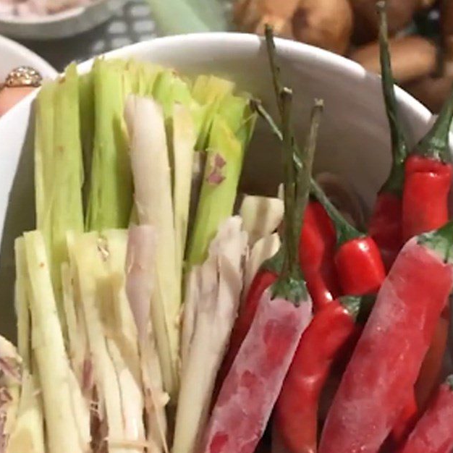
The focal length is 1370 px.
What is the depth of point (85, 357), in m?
0.43
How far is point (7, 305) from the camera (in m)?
0.46
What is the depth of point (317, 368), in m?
0.41
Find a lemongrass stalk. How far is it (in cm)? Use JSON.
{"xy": [204, 351], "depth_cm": 42.1}
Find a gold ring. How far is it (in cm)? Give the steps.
Pixel: (23, 77)
Edge pixels: (6, 78), (42, 77)
Span in pixels = sqrt((42 - 6)^2 + (78 - 77)^2) = 36 px
Actual span ≈ 1.4 cm
Distance from the camera = focal length * actual span / span in pixels = 1370 * 1.4 / 36 = 53.3 cm
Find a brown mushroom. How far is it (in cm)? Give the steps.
Pixel: (401, 57)
Edge pixels: (350, 56), (436, 58)
Span in pixels = sqrt((436 - 350)^2 + (58 - 56)^2) = 86 px
Actual span ≈ 3.3 cm
Distance from the camera = focal length * actual span / span in pixels = 1370 * 3.3 / 86 = 52.6 cm
